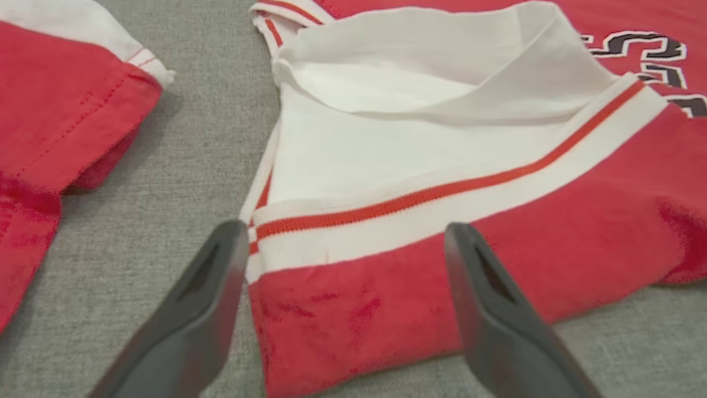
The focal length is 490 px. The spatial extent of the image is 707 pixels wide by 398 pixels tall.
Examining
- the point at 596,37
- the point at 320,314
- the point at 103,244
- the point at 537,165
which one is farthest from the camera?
the point at 596,37

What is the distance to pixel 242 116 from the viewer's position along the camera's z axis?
194 mm

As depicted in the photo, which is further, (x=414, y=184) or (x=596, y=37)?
(x=596, y=37)

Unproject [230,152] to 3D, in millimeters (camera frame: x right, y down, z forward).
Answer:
(-45, -17, 180)

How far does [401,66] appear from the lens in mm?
200

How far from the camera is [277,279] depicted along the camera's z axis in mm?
128

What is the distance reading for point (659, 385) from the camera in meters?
0.14

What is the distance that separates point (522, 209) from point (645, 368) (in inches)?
2.19

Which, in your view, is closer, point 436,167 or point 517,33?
point 436,167

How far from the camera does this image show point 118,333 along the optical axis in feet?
0.42

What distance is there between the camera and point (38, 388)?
0.12m

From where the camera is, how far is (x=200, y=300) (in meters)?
0.08

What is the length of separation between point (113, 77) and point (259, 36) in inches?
3.51

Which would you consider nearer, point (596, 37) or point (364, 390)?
point (364, 390)

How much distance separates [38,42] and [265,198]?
10.3 cm

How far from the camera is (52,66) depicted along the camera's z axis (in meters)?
0.17

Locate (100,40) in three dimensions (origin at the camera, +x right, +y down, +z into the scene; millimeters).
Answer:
(-91, -57, 172)

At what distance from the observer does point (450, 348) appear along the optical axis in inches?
5.25

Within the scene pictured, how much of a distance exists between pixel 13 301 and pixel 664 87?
260mm

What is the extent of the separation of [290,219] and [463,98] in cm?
8.1

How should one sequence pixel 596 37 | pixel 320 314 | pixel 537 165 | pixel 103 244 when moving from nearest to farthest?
pixel 320 314
pixel 103 244
pixel 537 165
pixel 596 37

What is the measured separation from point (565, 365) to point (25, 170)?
149 mm

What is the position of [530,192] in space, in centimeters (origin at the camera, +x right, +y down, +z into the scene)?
(5.6, -0.2, 15.8)
